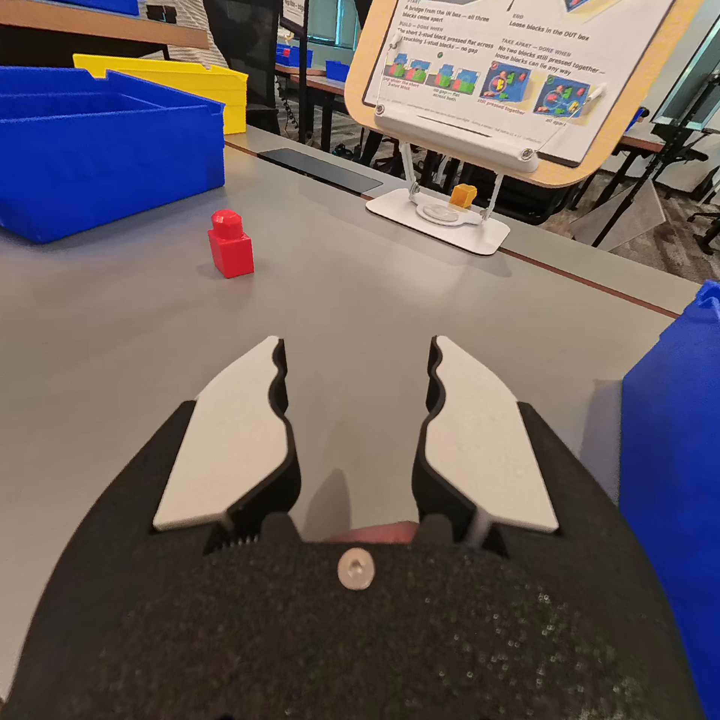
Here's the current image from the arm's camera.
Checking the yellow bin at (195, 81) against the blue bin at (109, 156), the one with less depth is the blue bin.
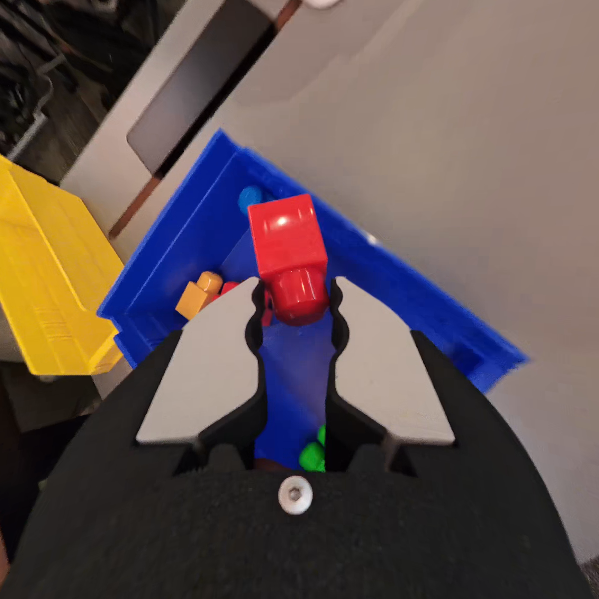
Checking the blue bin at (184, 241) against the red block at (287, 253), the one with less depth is the red block.
